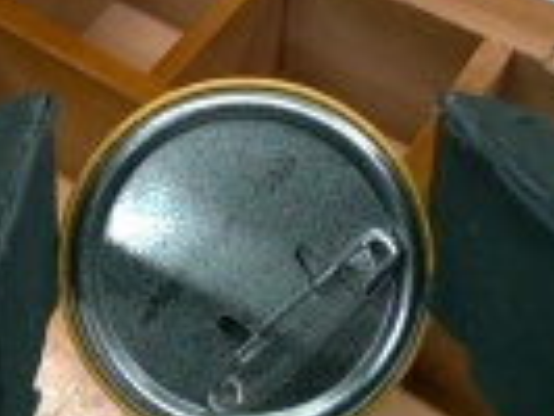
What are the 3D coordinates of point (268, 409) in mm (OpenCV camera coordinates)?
(-1, 19, 91)

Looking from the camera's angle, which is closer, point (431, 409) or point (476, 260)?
point (476, 260)

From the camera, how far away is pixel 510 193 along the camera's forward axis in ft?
0.27

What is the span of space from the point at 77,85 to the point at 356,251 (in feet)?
0.48

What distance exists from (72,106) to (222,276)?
14.8 cm

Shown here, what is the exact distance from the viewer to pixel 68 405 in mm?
222

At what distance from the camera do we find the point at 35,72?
0.757ft

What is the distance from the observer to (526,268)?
80 millimetres

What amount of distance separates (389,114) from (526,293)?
187mm

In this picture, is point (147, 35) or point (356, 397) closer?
point (356, 397)

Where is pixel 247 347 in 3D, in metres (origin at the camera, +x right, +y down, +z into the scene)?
(-0.003, 0.014, 0.092)

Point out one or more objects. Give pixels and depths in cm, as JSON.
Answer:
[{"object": "round pin badge", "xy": [243, 268], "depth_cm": 9.3}]

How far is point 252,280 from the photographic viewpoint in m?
0.09

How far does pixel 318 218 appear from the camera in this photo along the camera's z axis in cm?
9.4

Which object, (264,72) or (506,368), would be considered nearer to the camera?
(506,368)

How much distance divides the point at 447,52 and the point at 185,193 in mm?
156

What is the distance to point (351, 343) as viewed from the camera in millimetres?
92

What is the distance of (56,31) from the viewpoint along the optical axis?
0.22m
